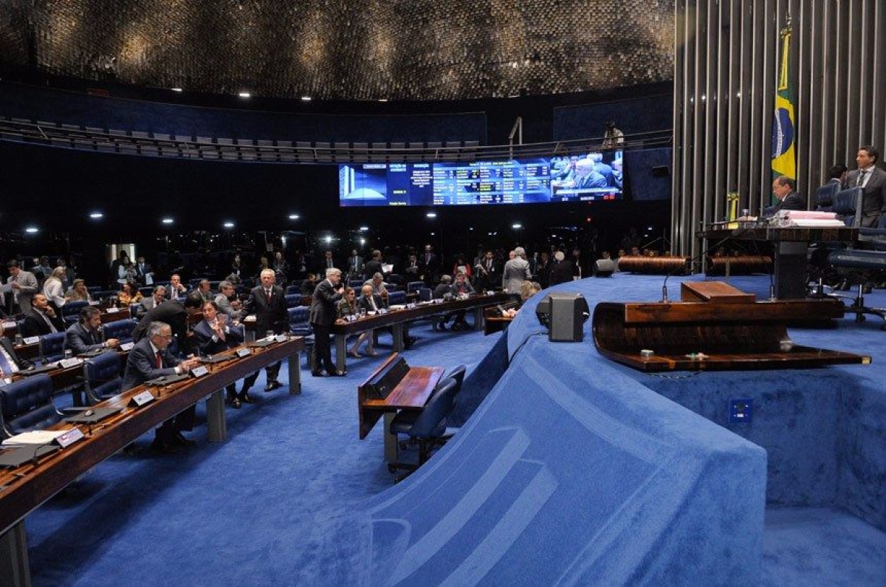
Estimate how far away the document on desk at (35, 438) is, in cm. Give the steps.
Edges: (2, 443), (67, 432)
Actual size ≈ 35.7 cm
Apparent size = √((67 - 2)² + (443 - 432)²) = 66 px
Focal length ≈ 600 px
Depth = focal length × actual size / apparent size = 600 × 35.7 / 66 = 324.5 cm
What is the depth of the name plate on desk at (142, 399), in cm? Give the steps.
Edges: (131, 404), (152, 393)
Actual size ≈ 16.2 cm
Apparent size = √((152 - 131)² + (404 - 393)²) = 24 px
Depth = focal length × actual size / apparent size = 600 × 16.2 / 24 = 405.0 cm
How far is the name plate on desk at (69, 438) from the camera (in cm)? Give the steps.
Edges: (57, 444), (81, 430)
Actual size ≈ 14.5 cm
Apparent size = √((81 - 57)² + (444 - 430)²) = 28 px
Depth = focal length × actual size / apparent size = 600 × 14.5 / 28 = 310.7 cm
